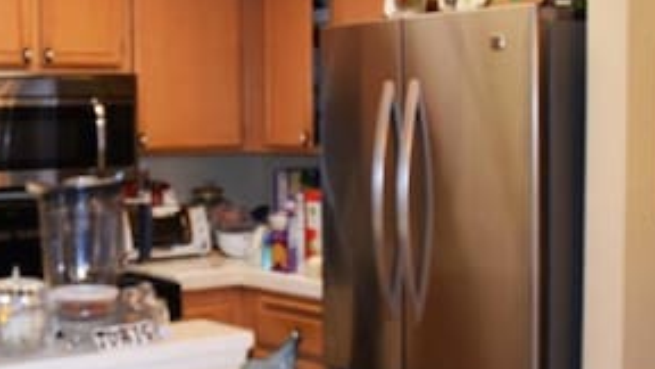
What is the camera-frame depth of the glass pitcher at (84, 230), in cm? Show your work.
Edge pixels: (78, 175), (78, 284)
Actual size across the view: about 21.7 cm
Size in the image = 284 - 175 = 109 px
Focal length: about 1140 px
Depth = focal length * actual size / size in the image = 1140 * 21.7 / 109 = 227.0 cm
